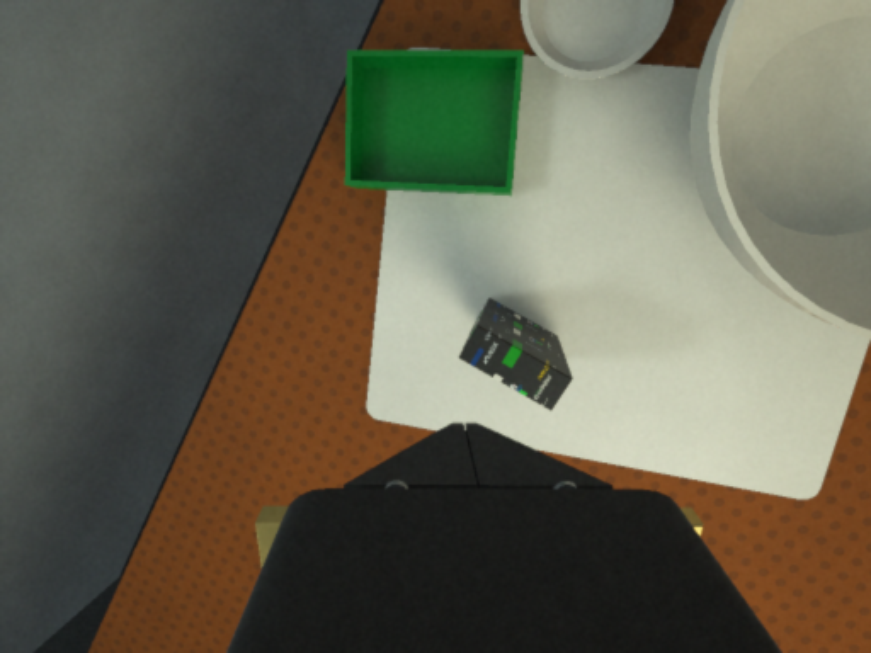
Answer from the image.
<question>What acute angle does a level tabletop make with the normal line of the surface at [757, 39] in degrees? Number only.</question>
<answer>39</answer>
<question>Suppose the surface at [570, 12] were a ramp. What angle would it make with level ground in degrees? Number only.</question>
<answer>0</answer>
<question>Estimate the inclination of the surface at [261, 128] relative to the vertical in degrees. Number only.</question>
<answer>0</answer>
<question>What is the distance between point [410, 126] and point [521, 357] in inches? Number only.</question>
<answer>7</answer>
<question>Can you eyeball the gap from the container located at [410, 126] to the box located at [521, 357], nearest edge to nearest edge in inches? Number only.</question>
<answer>3</answer>
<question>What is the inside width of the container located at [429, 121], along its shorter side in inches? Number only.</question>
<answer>3</answer>
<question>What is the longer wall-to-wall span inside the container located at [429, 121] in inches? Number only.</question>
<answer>4</answer>
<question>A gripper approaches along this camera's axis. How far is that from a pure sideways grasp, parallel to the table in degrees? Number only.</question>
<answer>75</answer>
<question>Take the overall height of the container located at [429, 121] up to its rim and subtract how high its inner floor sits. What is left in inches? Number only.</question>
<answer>1</answer>
